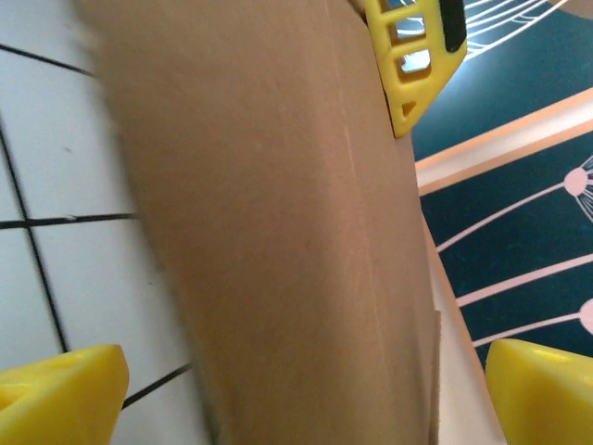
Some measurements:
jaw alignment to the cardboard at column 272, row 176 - Left by 0.6 cm and up by 5.4 cm
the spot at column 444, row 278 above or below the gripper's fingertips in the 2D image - Above
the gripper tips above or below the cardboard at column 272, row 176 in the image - Below
